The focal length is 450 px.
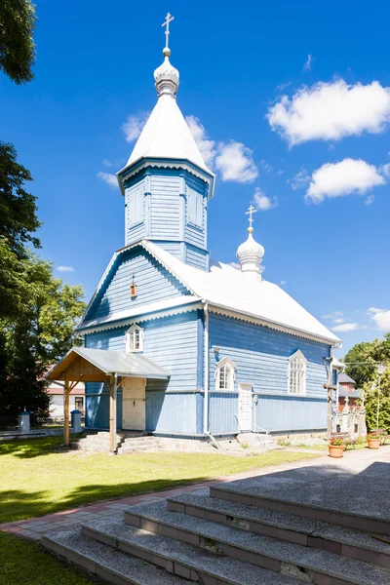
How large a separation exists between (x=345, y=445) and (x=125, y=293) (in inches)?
414

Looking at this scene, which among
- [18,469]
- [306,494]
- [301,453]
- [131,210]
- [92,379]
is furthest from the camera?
[131,210]

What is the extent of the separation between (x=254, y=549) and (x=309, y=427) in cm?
1821

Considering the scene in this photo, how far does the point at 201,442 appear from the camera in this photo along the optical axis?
15.4 meters

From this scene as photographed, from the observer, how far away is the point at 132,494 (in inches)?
327

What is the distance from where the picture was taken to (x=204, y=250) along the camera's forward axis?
20266 mm

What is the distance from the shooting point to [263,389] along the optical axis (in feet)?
61.8

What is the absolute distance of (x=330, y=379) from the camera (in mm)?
23656

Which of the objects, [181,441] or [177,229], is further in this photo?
[177,229]

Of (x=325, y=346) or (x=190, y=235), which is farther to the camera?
(x=325, y=346)

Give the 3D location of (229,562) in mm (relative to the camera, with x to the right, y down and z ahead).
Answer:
(363, 2827, 4770)

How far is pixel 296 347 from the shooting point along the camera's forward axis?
2152cm

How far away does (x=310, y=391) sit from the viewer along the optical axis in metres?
22.4

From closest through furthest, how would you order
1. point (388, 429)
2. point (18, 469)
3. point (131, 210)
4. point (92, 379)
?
1. point (18, 469)
2. point (92, 379)
3. point (131, 210)
4. point (388, 429)

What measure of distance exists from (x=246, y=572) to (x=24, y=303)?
13227 mm

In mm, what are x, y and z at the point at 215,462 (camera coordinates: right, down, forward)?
(582, 4722, 12625)

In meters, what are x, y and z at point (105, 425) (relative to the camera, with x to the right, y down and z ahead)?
(-3.86, 5.75, 19.66)

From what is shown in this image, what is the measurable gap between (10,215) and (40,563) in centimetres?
1201

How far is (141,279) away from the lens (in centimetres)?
1875

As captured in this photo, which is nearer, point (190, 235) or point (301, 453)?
point (301, 453)

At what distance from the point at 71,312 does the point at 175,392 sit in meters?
18.8

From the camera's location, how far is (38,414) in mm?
25844

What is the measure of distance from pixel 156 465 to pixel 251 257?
16.1m
